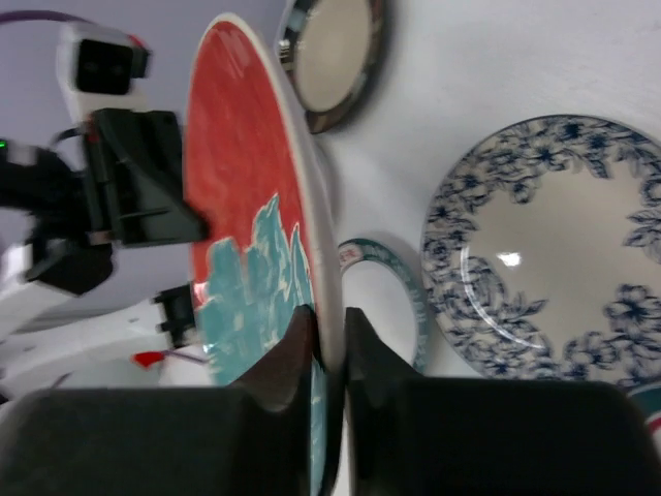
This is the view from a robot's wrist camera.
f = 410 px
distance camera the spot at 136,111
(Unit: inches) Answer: 12.5 inches.
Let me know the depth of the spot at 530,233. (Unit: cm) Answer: 33.0 centimeters.
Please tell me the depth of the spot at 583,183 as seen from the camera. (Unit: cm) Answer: 29.8 centimeters.
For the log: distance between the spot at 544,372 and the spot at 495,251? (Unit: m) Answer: 0.105 meters.
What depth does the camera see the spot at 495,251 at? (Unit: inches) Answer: 13.9 inches.
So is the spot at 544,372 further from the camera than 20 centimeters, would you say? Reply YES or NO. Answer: YES.
